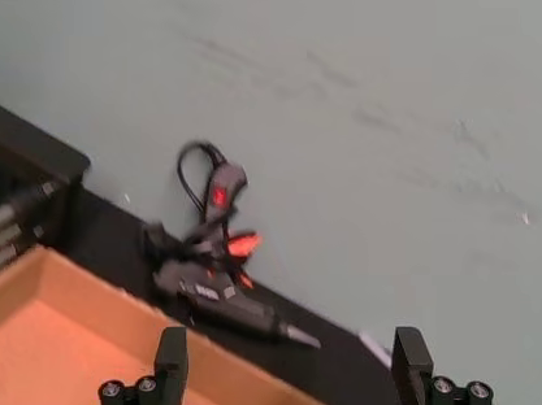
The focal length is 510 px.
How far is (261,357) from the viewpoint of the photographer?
13.96 inches

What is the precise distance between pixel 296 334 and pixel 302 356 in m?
0.018

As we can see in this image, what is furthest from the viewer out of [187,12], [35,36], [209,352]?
[35,36]

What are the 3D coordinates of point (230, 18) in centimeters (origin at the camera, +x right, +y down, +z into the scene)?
(-2.7, -12.2, 33.5)

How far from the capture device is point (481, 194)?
33.2cm

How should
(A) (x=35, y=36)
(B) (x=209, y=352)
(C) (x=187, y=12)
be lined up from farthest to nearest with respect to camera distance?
1. (A) (x=35, y=36)
2. (C) (x=187, y=12)
3. (B) (x=209, y=352)

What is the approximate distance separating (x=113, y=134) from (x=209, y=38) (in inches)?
4.54

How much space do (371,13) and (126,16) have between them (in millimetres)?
171

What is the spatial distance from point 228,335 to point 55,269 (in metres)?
0.124

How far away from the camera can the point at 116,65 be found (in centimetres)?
37.6

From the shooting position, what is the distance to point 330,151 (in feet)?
1.148

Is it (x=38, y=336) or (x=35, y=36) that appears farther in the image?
(x=35, y=36)

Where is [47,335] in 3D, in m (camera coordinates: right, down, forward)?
(-0.132, 0.078, 0.303)

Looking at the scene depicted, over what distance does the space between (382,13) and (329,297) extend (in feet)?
0.698

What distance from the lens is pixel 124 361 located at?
308 millimetres

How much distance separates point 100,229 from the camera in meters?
0.399

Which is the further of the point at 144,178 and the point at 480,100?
the point at 144,178

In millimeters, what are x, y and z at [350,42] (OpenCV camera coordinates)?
(50, -101, 317)

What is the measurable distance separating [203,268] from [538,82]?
240 millimetres

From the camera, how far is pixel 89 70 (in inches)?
15.19

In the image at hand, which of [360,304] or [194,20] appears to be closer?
[194,20]

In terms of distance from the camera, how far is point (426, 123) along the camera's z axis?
32.4 cm

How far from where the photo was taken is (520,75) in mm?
296
